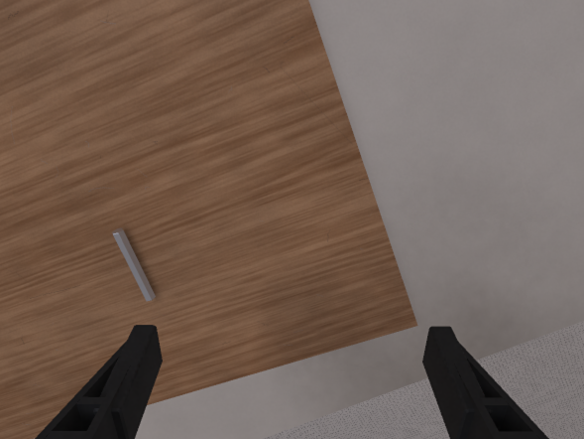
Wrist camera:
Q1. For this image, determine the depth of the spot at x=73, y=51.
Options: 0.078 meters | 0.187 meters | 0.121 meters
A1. 0.187 meters

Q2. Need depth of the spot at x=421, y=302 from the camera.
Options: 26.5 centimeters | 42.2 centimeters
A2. 26.5 centimeters

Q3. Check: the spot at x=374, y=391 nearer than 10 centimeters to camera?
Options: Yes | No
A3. No

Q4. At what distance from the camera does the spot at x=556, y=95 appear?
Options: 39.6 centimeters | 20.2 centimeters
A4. 20.2 centimeters

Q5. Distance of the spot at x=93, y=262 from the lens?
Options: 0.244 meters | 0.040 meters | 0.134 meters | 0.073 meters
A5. 0.244 meters

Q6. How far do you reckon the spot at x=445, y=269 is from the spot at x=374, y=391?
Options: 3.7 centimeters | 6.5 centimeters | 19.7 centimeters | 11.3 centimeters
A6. 11.3 centimeters

